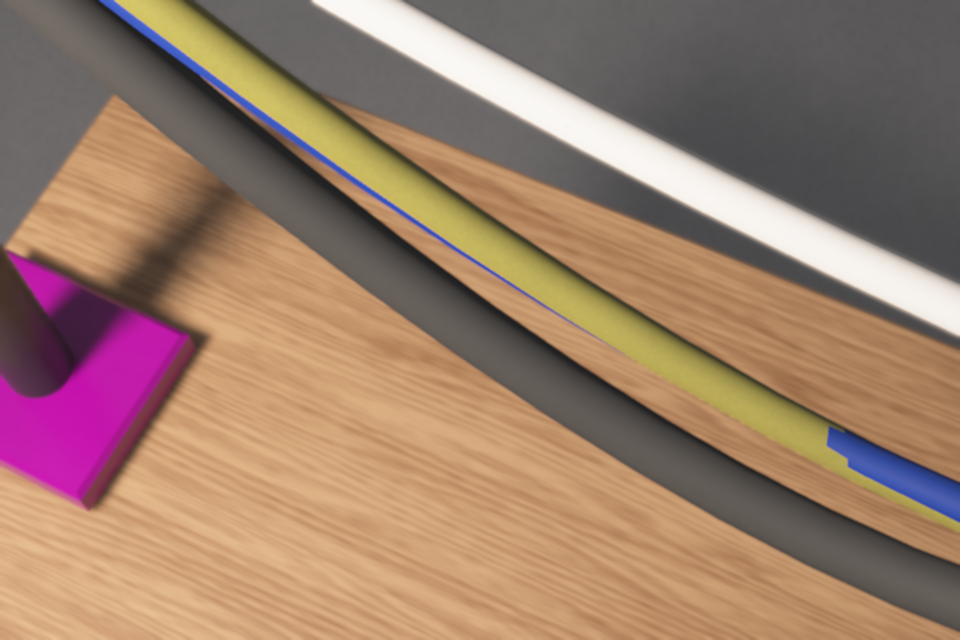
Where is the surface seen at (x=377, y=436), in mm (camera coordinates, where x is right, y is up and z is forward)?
(-34, -39, 470)

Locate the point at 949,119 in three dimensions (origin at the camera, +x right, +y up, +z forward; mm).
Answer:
(507, 217, 1527)

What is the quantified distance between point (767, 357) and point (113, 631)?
0.232 meters

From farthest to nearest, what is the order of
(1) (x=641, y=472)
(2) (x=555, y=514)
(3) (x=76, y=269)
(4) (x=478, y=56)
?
(3) (x=76, y=269), (2) (x=555, y=514), (1) (x=641, y=472), (4) (x=478, y=56)

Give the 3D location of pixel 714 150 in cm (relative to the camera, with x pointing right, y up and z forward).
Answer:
(25.1, 18.2, 151.4)

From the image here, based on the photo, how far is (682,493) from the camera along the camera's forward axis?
10.67 inches

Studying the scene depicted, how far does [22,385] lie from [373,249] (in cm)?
23.7

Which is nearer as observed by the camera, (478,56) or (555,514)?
(478,56)

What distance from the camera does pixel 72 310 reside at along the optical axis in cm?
47.5

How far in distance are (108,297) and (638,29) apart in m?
1.191

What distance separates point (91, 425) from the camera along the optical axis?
0.457m

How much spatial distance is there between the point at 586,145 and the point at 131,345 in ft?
1.019

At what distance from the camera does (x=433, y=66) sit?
19.0 cm

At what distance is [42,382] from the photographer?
1.485 feet

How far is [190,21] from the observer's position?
8.53 inches

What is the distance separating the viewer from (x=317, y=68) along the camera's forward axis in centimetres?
156.9

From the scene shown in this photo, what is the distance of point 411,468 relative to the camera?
0.465m

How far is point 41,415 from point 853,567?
287 mm

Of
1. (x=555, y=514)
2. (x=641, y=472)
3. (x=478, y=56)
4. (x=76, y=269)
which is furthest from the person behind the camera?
(x=76, y=269)

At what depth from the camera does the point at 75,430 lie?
17.96 inches

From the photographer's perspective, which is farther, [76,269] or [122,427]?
[76,269]

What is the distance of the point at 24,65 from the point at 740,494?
1458mm
